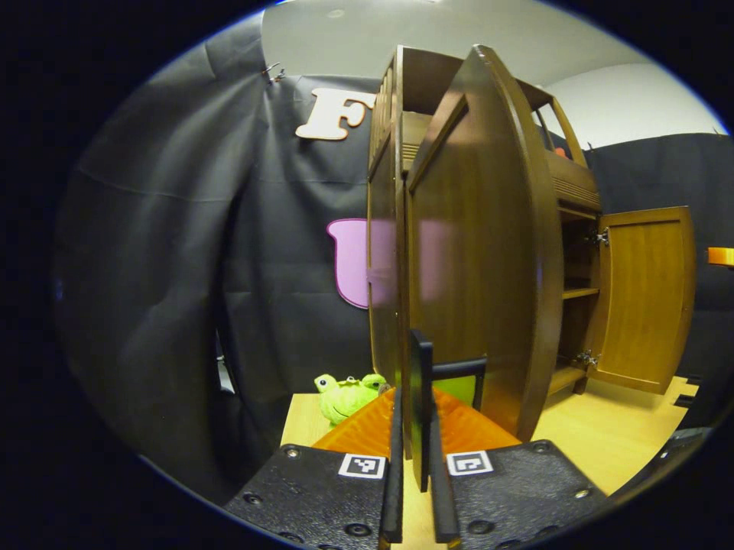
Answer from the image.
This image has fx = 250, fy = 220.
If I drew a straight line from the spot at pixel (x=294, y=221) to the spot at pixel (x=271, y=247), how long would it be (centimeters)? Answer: The vector from the spot at pixel (x=294, y=221) to the spot at pixel (x=271, y=247) has a length of 10.7 centimeters.
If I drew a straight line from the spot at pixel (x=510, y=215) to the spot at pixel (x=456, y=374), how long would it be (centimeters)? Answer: The vector from the spot at pixel (x=510, y=215) to the spot at pixel (x=456, y=374) has a length of 10.1 centimeters.
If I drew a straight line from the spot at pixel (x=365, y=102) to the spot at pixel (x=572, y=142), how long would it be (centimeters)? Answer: The vector from the spot at pixel (x=365, y=102) to the spot at pixel (x=572, y=142) has a length of 72.6 centimeters.
